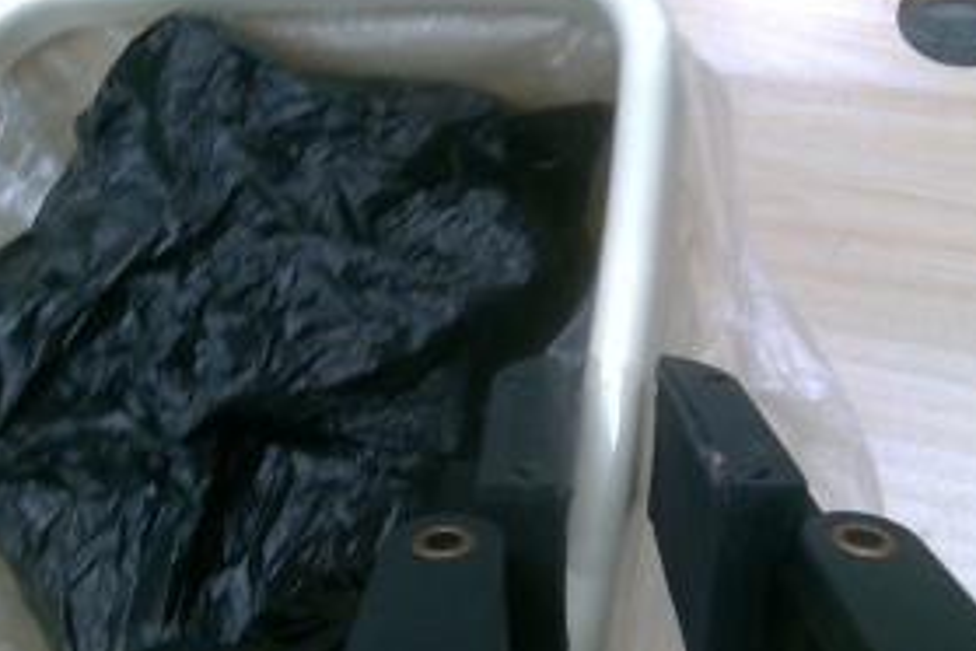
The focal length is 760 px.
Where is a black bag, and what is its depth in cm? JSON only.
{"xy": [253, 281], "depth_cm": 12.4}
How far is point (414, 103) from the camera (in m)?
0.150
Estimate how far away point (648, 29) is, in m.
0.116
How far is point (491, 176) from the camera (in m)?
0.143
